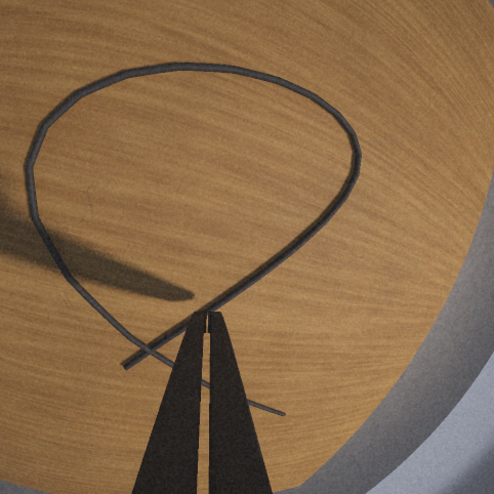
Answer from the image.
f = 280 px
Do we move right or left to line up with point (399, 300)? right
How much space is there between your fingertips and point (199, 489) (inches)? ~10.9 inches
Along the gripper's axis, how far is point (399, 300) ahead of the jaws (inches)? ~2.1 inches
